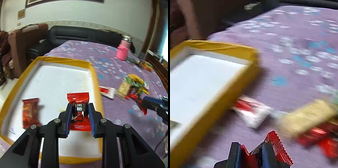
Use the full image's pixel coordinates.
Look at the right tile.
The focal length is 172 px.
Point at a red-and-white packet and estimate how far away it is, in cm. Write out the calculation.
Position in the image: (254, 111)
Opposite edges: (242, 119), (261, 102)
Span in the image = √((261 − 242)² + (119 − 102)²) = 25 px
Real span ≈ 3.7 cm
Depth = focal length × real span ÷ span in the image = 172 × 3.7 ÷ 25 = 25.5 cm
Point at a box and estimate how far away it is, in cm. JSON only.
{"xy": [242, 78], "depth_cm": 28.8}
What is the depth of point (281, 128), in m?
0.234
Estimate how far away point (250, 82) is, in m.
0.320
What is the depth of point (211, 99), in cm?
29.5
